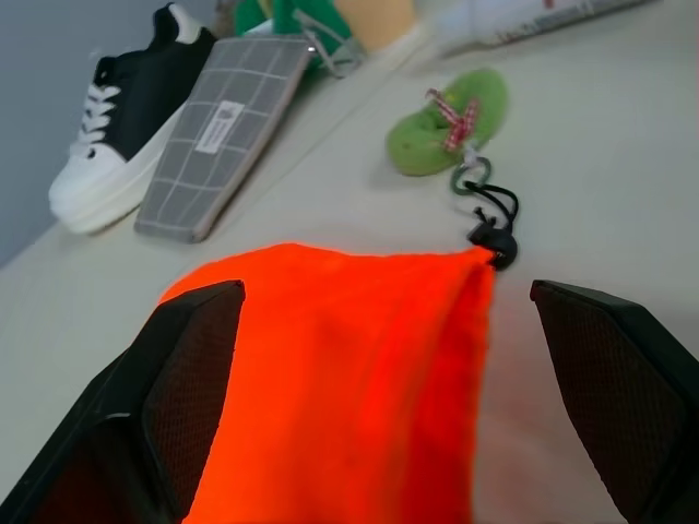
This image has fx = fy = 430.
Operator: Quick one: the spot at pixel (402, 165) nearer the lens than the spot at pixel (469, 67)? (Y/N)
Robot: Y.
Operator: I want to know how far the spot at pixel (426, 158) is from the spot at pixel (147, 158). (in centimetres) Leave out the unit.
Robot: 33.2
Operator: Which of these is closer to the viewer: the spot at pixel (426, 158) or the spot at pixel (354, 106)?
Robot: spot at pixel (426, 158)
